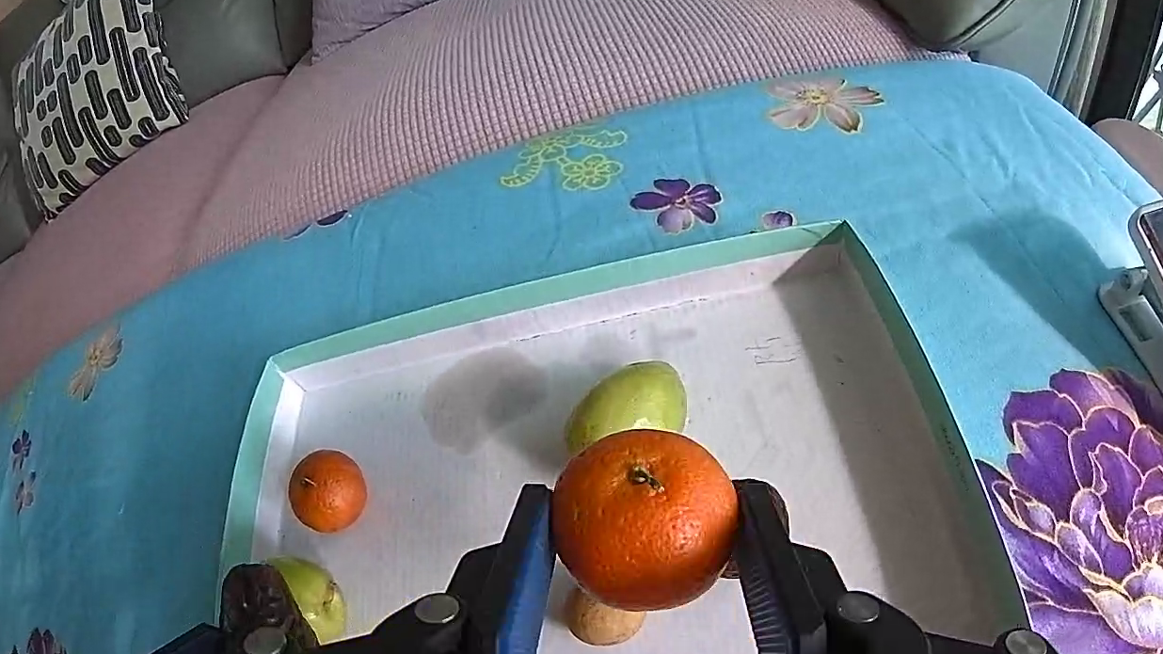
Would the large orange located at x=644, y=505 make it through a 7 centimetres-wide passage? Yes.
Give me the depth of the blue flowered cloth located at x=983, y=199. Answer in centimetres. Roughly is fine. 28 centimetres.
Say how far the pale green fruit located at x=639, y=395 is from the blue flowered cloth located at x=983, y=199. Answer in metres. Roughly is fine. 0.23 metres.
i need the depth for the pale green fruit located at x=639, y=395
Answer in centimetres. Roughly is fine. 20 centimetres.
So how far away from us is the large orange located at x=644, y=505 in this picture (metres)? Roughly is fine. 0.10 metres.
